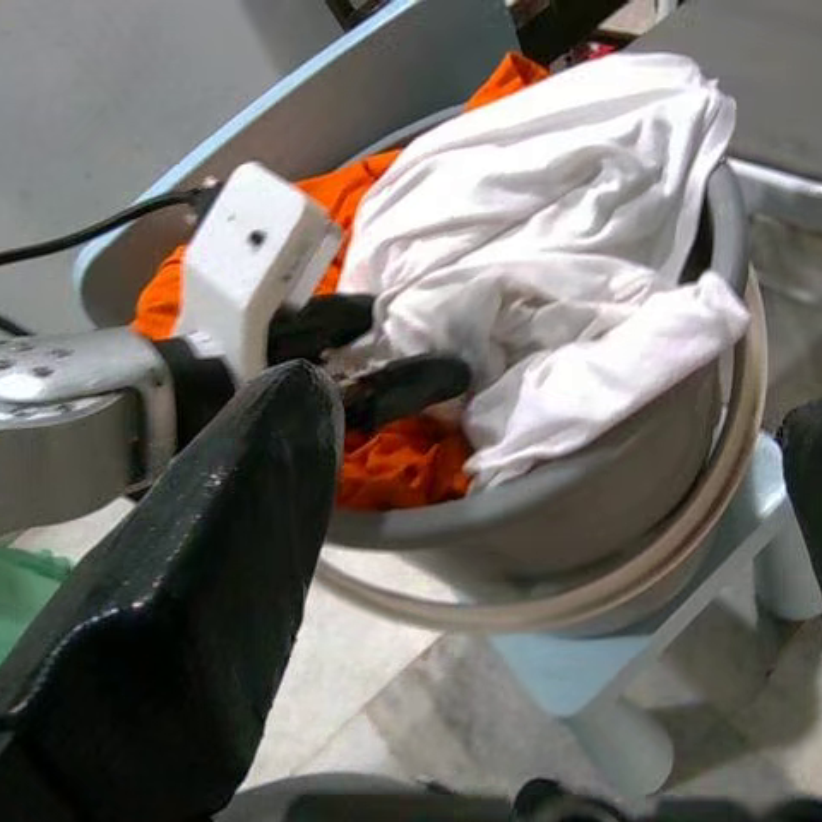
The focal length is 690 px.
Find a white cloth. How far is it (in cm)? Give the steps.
Position in the image: (521, 240)
Endpoints: (362, 352), (701, 200)
Size in the image = sqrt((701 - 362)^2 + (352 - 200)^2) = 372 px
Physical size ≈ 19.6 cm
Distance = focal length * physical size / size in the image = 690 * 19.6 / 372 = 36.4 cm
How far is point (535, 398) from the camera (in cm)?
30.1
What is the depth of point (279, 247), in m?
0.246
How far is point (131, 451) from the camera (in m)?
0.245
